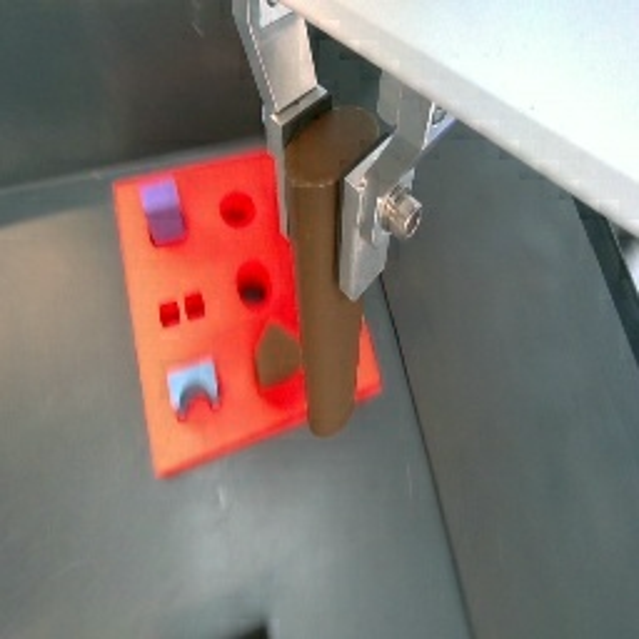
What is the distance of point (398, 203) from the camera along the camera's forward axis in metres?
0.11

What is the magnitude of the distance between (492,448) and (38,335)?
1.586ft

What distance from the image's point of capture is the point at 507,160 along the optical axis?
0.40 m

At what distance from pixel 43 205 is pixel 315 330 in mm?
413

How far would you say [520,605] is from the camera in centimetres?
38.4

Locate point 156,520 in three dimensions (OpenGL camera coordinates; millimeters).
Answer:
(-156, -151, -386)

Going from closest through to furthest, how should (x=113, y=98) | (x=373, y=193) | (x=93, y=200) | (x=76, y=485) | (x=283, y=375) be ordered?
(x=373, y=193), (x=283, y=375), (x=76, y=485), (x=113, y=98), (x=93, y=200)

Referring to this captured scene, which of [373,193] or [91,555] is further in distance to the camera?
[91,555]

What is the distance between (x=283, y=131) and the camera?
12.8 cm

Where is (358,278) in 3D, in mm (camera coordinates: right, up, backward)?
(16, 11, -139)

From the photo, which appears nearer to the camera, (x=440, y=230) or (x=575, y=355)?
(x=575, y=355)

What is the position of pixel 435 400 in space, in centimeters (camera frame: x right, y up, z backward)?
(14.0, -7.0, -44.3)

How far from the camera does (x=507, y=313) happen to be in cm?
39.9

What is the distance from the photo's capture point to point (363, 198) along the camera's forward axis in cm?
11.3

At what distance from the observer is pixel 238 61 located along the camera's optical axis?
431 millimetres

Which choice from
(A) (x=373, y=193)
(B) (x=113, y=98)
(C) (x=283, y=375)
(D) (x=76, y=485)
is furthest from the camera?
(B) (x=113, y=98)

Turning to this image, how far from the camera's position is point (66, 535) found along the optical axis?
0.37 m

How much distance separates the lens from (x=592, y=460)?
352 mm

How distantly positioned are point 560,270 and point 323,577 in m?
0.33

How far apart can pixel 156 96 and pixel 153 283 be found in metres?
0.16

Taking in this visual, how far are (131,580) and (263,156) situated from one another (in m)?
0.36

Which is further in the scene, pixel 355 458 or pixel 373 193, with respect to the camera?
pixel 355 458

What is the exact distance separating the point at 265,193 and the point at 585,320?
333 millimetres
